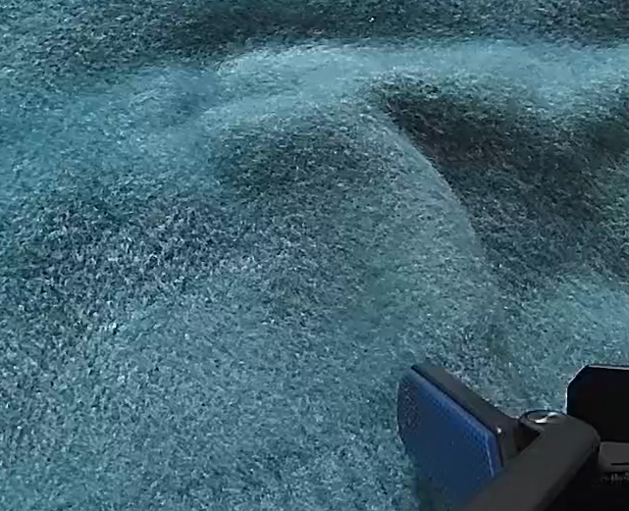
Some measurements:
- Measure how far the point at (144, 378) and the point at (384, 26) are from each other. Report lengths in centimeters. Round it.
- 20 cm
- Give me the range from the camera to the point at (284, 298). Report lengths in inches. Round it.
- 8 in
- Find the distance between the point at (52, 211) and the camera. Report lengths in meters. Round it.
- 0.23 m
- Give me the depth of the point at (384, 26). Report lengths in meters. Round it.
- 0.32 m
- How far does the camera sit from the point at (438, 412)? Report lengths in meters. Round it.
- 0.13 m
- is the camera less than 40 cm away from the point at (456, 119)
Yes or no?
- yes
